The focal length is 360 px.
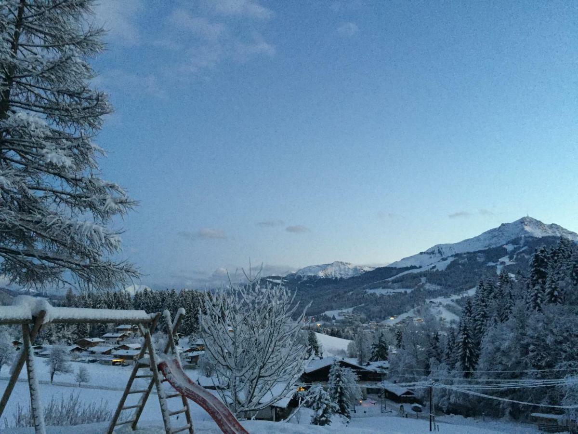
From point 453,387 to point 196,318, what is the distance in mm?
15822

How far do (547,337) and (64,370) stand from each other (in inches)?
1835

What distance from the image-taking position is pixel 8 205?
6184 millimetres

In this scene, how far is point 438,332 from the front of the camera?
176ft

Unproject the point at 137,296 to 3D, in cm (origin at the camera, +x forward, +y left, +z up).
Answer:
(7062, 2948, -1546)

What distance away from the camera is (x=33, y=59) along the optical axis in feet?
21.2

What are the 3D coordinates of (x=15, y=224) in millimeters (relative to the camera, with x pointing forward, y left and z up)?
(5871, 4416, -128)

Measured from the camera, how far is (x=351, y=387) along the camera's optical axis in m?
41.1

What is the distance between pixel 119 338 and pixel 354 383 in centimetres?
5341

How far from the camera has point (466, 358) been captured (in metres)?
40.2

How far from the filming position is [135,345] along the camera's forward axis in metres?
65.2

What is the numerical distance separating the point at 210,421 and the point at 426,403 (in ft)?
153

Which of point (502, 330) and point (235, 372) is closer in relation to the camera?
point (235, 372)

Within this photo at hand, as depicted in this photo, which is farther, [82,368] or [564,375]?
[82,368]

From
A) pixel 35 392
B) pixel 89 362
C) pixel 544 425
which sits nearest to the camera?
pixel 35 392

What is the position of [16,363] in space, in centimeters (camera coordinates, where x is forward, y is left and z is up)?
(332, 249, -133)

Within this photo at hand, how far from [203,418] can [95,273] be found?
17.2 meters

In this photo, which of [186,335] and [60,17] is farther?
[186,335]

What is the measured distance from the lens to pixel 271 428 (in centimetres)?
619

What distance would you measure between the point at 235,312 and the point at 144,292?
231ft

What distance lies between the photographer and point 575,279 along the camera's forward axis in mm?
33031

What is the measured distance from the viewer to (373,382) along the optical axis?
59.4 m

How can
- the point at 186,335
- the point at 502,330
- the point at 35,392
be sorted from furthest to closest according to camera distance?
the point at 186,335 → the point at 502,330 → the point at 35,392
